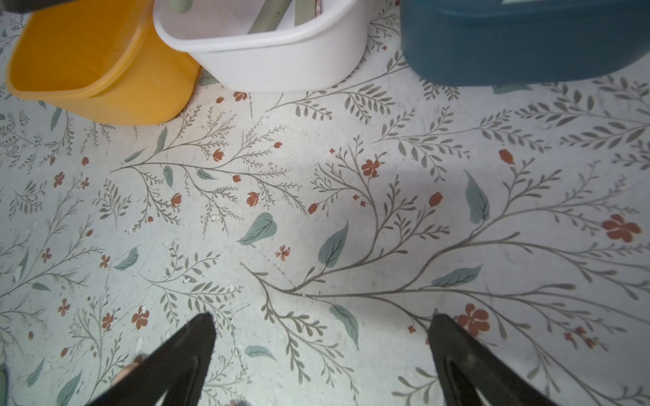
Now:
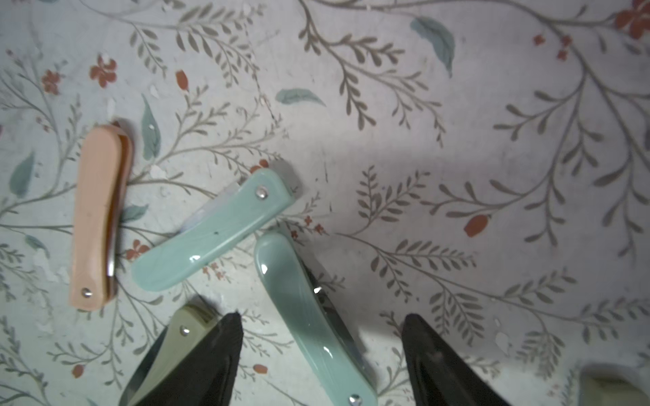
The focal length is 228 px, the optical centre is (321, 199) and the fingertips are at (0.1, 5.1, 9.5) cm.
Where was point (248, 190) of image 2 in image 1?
out of view
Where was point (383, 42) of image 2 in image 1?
[313, 319]
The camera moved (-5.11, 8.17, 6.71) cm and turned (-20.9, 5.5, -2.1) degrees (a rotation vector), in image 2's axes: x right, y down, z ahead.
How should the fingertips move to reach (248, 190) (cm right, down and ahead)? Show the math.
Same point in image 1: out of view, so can't triangulate
Depth: about 10.9 cm
Right of the camera = (x - centre x) * depth / focal length = (248 - 321) * 10.9 / 228 = -3.5 cm
Down from the camera = (y - centre y) * depth / focal length = (190 - 199) * 10.9 / 228 = -0.4 cm
Offset = (right, down, depth) - fingertips = (-3.5, -0.4, 10.9) - (0.1, 5.1, 9.5) = (-3.6, -5.5, 1.4) cm
Is that point where the fingertips would close? no
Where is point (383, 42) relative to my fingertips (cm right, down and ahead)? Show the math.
Same point in image 1: (313, 319)
Lens distortion: small, but non-square pixels can throw off triangulation
Depth: about 10.3 cm
Right of the camera: about 2.8 cm
Down from the camera: about -6.6 cm
Offset = (right, down, depth) - fingertips = (2.8, -6.6, 10.3) - (0.1, 5.1, 9.5) = (2.7, -11.7, 0.8) cm
Is that point where the fingertips would close? no
